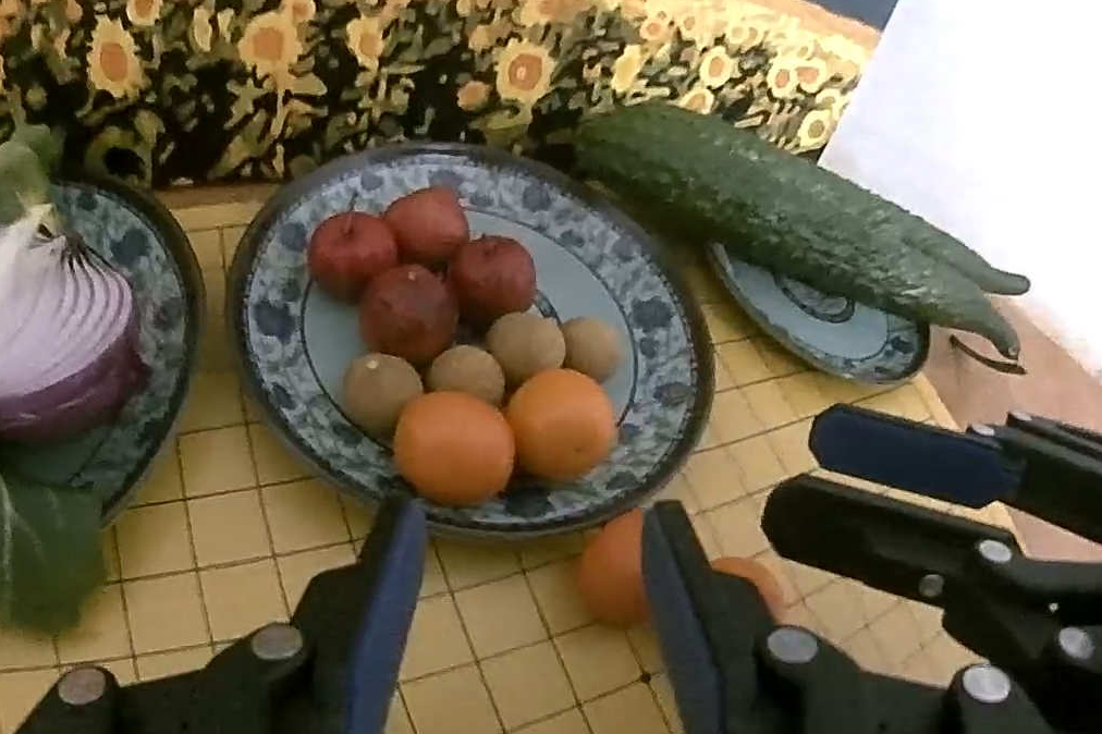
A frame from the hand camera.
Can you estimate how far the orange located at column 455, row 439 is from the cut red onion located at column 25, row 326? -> 0.12 metres
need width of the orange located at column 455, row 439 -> 0.03 metres
